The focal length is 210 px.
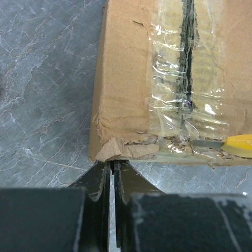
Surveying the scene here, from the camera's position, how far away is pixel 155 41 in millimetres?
137

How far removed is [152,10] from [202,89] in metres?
0.063

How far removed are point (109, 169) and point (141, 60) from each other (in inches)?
2.82

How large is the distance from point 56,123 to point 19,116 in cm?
4.2

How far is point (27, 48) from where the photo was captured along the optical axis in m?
0.240

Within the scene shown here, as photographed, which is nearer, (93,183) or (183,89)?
(93,183)

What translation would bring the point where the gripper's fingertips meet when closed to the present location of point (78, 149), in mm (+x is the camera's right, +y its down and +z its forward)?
(-47, 8, 91)

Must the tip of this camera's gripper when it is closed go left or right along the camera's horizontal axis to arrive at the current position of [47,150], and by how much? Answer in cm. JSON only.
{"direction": "left", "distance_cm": 8.0}

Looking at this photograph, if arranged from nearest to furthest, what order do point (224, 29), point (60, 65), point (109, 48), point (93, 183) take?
1. point (93, 183)
2. point (109, 48)
3. point (224, 29)
4. point (60, 65)

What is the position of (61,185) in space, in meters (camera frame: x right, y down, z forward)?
(-0.073, 0.067, 0.229)

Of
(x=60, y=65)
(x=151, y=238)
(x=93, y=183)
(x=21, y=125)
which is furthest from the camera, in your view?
(x=60, y=65)

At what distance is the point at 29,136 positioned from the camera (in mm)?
227

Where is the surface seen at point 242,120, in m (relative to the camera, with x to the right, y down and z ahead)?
(0.077, -0.004, 0.138)

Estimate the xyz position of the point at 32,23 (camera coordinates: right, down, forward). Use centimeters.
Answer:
(-11.5, -12.7, 24.6)

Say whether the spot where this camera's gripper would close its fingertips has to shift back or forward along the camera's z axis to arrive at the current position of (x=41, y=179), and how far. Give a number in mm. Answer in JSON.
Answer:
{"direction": "forward", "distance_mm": 75}

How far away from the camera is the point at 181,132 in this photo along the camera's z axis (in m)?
0.127

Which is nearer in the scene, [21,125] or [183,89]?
[183,89]

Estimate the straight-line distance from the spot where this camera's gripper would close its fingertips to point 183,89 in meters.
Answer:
0.065

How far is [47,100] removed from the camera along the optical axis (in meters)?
0.238

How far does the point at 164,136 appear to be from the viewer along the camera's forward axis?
124 millimetres

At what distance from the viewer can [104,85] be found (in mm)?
121

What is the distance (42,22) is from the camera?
250 mm

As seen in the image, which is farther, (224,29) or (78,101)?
(78,101)

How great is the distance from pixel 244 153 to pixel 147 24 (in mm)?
98

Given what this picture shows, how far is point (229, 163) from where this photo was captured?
0.448ft

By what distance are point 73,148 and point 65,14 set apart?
0.565ft

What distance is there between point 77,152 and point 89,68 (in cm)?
10.6
